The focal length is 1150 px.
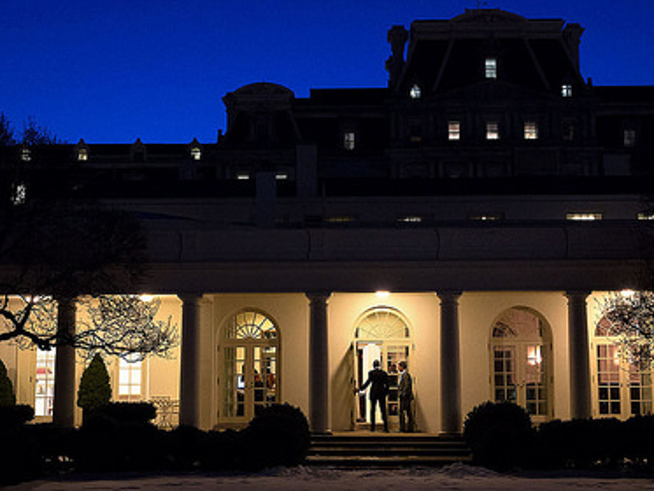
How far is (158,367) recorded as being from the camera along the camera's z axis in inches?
1260

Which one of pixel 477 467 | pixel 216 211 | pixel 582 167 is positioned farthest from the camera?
pixel 582 167

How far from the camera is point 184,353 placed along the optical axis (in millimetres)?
28554

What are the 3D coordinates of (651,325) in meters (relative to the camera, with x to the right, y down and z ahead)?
(7.03, 1.73, 24.81)

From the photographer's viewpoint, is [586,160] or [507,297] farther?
[586,160]

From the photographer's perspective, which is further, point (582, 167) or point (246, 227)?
point (582, 167)

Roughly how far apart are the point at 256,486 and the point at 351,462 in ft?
16.9

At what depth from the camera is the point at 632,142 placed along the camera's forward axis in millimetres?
70984

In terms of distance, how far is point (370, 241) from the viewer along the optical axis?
94.6 feet

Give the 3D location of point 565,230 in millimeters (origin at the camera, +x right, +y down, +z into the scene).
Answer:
(5922, -369, 28376)

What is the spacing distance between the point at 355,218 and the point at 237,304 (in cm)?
1089

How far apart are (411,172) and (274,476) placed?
1921 inches

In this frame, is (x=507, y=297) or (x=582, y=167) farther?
(x=582, y=167)

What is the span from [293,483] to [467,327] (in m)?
11.7

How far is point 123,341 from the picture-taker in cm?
2864

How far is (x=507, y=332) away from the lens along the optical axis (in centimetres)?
3100

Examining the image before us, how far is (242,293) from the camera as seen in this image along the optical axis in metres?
28.9

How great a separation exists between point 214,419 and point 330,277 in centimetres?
537

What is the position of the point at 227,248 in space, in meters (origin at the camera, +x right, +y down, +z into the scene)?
(-2.50, 0.06, 28.82)

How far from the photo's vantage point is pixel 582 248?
28.3 m

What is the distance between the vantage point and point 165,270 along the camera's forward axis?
94.3 feet

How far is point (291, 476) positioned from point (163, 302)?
11617 mm

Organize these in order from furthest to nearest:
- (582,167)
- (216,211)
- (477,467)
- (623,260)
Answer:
(582,167) → (216,211) → (623,260) → (477,467)
